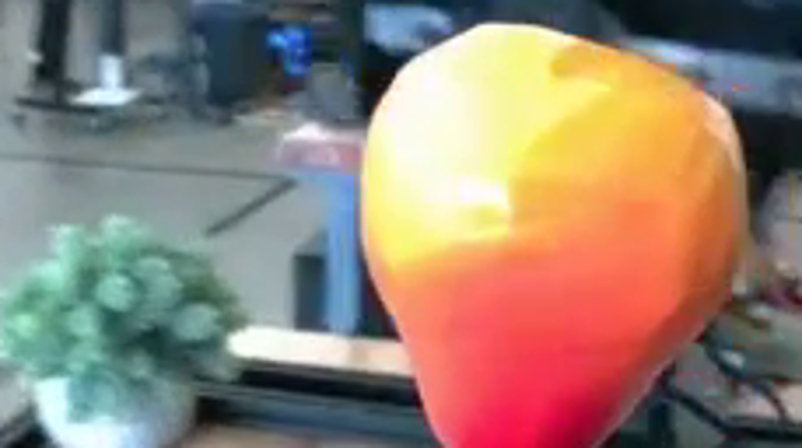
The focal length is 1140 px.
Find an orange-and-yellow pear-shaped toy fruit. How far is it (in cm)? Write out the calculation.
Location: (555, 183)
Opposite edges: (414, 358), (661, 72)
Size in the image = sqrt((661 - 414)^2 + (358 - 72)^2) = 378 px
Real size ≈ 3.2 cm
Distance = focal length * real size / size in the image = 1140 * 3.2 / 378 = 9.7 cm
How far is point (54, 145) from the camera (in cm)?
540.7
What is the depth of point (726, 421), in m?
0.725
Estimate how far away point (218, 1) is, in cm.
541.5
